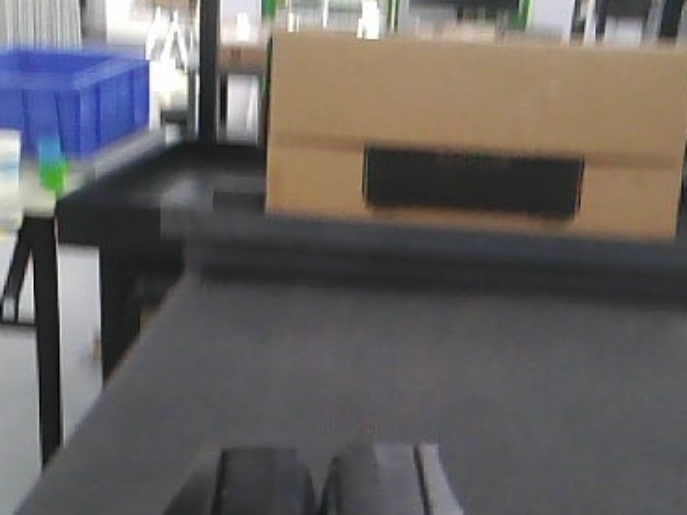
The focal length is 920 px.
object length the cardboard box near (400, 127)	0.46 metres
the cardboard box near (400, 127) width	0.20 metres
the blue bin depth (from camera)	1.68 metres
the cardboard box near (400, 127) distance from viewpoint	1.04 metres
